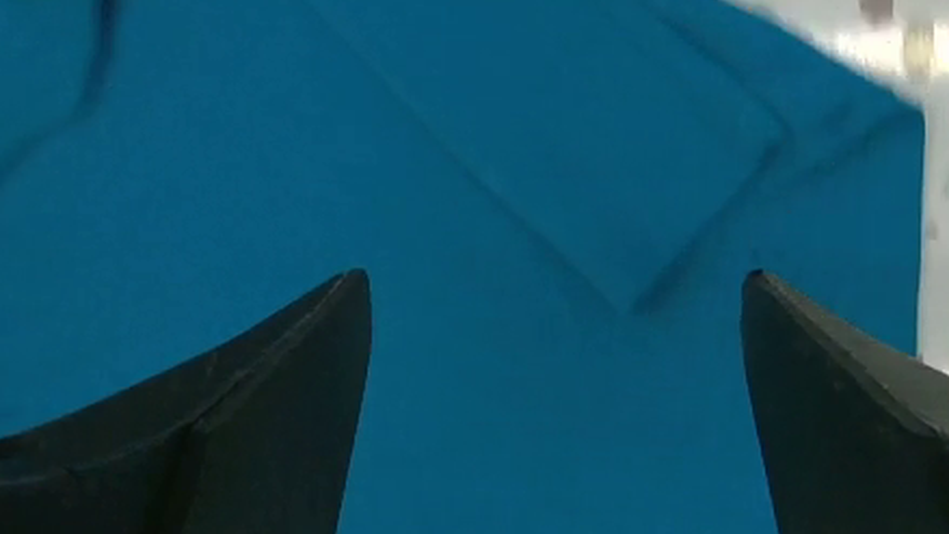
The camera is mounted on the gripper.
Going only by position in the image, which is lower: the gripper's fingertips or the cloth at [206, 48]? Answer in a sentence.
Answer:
In the image, the gripper's fingertips appear lower than the cloth at [206, 48].
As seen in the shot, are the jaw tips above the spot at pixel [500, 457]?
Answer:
Yes.
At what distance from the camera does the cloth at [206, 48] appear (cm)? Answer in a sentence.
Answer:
That's 34.4 centimetres.
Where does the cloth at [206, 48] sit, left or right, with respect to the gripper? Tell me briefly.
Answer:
Going by the photo, left.
